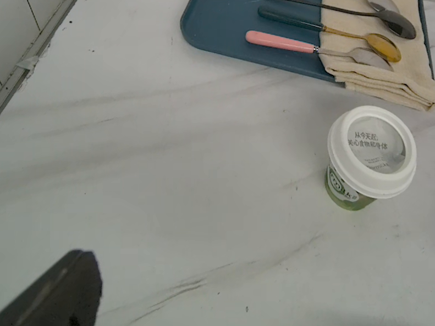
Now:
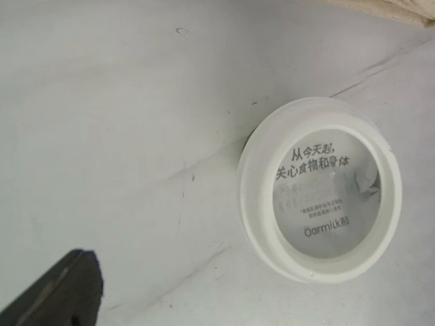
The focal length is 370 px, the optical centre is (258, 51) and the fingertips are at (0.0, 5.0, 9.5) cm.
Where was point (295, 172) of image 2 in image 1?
[357, 144]
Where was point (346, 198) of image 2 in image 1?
[387, 159]
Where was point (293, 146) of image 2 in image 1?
[354, 127]
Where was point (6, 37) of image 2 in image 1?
[201, 109]
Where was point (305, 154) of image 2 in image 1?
[362, 136]
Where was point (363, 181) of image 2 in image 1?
[396, 153]
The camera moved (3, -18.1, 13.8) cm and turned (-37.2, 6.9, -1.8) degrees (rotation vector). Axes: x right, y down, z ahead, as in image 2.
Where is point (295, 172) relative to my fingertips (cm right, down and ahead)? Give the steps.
Match in image 1: (357, 144)
Lens distortion: small
Without the rotation = (357, 144) rotated by (37.2, -6.9, 1.8) degrees = (314, -104)
Parallax in y = -104 − 172 = -276 px
Pixels from centre = -104 − 51 = -155 px
Depth = (focal length × move down − pixels from centre × move ahead) ÷ parallax = (370 × (-18.1) − (-155) × 13.8) ÷ (-276) = (-6697 − (-2139)) ÷ (-276) = -4558 ÷ (-276) = 16.5 cm
Right of the camera ≈ 1.6 cm
Down from the camera ≈ 5.0 cm
From the fingertips = (right, down, depth) − fingertips = (1.6, 5.0, 16.5) − (0.0, 5.0, 9.5) = (1.6, 0.0, 7.0) cm
Between the fingers? no
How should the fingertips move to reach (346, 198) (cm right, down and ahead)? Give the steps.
Match in image 1: (387, 159)
Lens distortion: small
Without the rotation = (387, 159) rotated by (37.2, -6.9, 1.8) degrees = (340, -87)
Parallax in y = -87 − 198 = -285 px
Pixels from centre = -87 − 51 = -138 px
Depth = (focal length × move down − pixels from centre × move ahead) ÷ parallax = (370 × (-18.1) − (-138) × 13.8) ÷ (-285) = (-6697 − (-1904.4)) ÷ (-285) = -4792.6 ÷ (-285) = 16.8 cm
Right of the camera ≈ 4.0 cm
Down from the camera ≈ 6.2 cm
From the fingertips = (right, down, depth) − fingertips = (4.0, 6.2, 16.8) − (0.0, 5.0, 9.5) = (4.0, 1.2, 7.3) cm
Between the fingers? no
